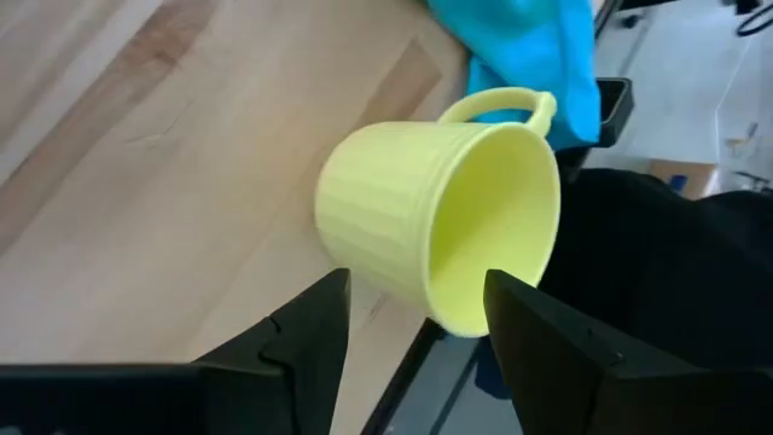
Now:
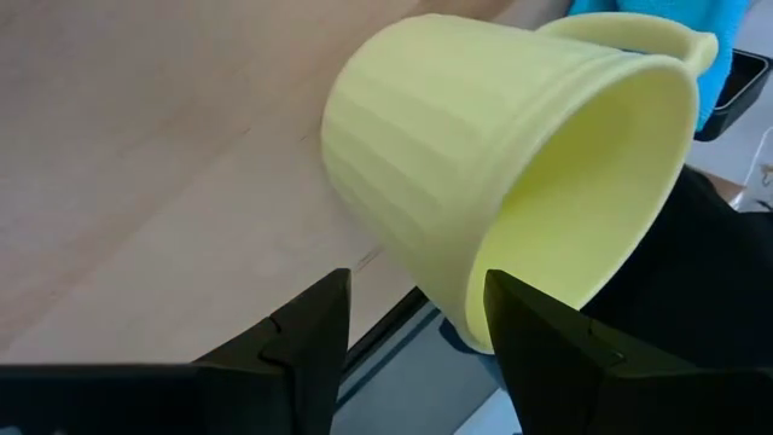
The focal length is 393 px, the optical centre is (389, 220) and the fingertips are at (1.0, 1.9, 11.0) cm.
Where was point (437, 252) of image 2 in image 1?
[408, 274]
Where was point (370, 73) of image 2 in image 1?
[337, 174]
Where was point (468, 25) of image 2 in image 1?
[393, 127]
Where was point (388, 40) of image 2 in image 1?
[346, 149]
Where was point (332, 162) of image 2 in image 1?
[327, 240]
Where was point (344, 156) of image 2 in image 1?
[332, 232]
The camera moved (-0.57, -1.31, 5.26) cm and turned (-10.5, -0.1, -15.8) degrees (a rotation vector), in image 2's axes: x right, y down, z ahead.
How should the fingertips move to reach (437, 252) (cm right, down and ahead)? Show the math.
Same point in image 1: (408, 274)
Lens distortion: small
Corrected for the turn = (408, 274) rotated by (10.5, 0.1, 15.8) degrees = (403, 206)
Disparity in y = 206 - 252 = -46 px
Pixels from centre = 206 - 220 = -14 px
Depth = (focal length * move down - pixels from centre * move ahead) / disparity = (393 * (-1.31) - (-14) * 5.26) / (-46) = (-514.83 - (-73.64)) / (-46) = -441.19 / (-46) = 9.6 cm
Right of the camera = (x - centre x) * depth / focal length = (437 - 389) * 9.6 / 393 = 1.2 cm
Down from the camera = (y - centre y) * depth / focal length = (252 - 220) * 9.6 / 393 = 0.8 cm
From the fingertips = (right, down, depth) - fingertips = (1.2, 0.8, 9.6) - (1.0, 1.9, 11.0) = (0.2, -1.1, -1.4) cm
Would the fingertips close on that exact spot? maybe
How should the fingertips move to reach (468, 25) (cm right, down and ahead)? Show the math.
Same point in image 1: (393, 127)
Lens distortion: small
Corrected for the turn = (393, 127) rotated by (10.5, 0.1, 15.8) degrees = (431, 53)
Disparity in x = 431 - 468 = -37 px
Pixels from centre = 431 - 389 = 42 px
Depth = (focal length * move right - pixels from centre * move ahead) / disparity = (393 * (-0.57) - 42 * 5.26) / (-37) = (-224.01 - 220.92) / (-37) = -444.93 / (-37) = 12.0 cm
Right of the camera = (x - centre x) * depth / focal length = (468 - 389) * 12.0 / 393 = 2.4 cm
Down from the camera = (y - centre y) * depth / focal length = (25 - 220) * 12.0 / 393 = -6.0 cm
From the fingertips = (right, down, depth) - fingertips = (2.4, -6.0, 12.0) - (1.0, 1.9, 11.0) = (1.4, -7.9, 1.0) cm
Would the fingertips close on that exact spot? no
